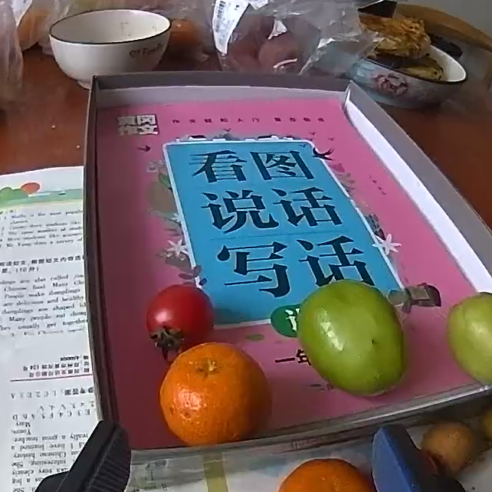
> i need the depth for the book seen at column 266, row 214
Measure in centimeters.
28.2 centimeters.
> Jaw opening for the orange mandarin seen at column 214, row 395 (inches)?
1.6 inches.
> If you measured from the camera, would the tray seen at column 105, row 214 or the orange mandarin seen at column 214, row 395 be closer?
The orange mandarin.
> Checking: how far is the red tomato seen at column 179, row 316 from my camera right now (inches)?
7.7 inches.
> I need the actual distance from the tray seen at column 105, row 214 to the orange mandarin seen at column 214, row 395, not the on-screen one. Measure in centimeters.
15.2 centimeters.
